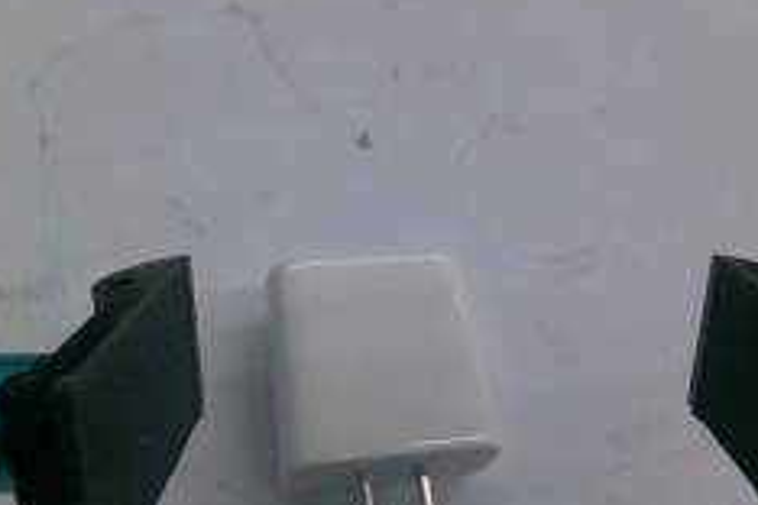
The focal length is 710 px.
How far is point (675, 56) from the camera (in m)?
0.258
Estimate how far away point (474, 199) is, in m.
0.212
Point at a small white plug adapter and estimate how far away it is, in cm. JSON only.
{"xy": [383, 386], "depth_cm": 14.9}
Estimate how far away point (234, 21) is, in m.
0.235
